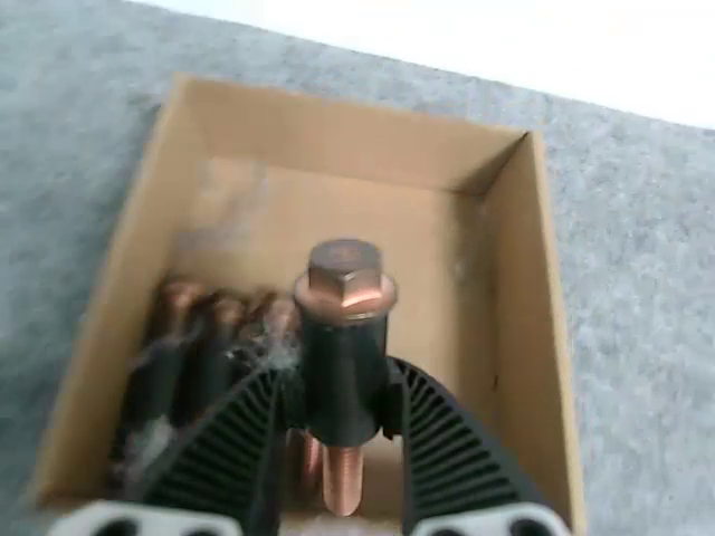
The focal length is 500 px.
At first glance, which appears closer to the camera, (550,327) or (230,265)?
(550,327)

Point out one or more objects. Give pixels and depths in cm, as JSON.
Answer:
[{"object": "open cardboard box", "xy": [335, 141], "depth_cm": 23.9}]

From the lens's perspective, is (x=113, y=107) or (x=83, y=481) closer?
(x=83, y=481)

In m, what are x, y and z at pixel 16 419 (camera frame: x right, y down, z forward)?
(-0.132, 0.056, 0.188)

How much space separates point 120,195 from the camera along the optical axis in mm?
241

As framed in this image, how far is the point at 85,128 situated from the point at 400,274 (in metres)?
0.176

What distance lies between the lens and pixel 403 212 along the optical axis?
0.259 meters

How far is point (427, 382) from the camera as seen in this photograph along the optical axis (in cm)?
11.1

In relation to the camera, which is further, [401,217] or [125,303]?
[401,217]

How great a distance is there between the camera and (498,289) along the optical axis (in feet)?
0.802

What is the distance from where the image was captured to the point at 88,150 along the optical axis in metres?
0.251

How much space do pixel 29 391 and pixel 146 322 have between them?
5.1 centimetres

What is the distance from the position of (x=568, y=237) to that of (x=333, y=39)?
0.577 ft

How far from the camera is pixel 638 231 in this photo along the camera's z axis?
279mm

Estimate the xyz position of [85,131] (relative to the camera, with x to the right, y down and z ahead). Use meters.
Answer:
(-0.144, -0.069, 0.256)

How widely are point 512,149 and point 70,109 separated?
0.735ft

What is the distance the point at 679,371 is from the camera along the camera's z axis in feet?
0.791

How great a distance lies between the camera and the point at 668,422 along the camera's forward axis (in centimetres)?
22.8
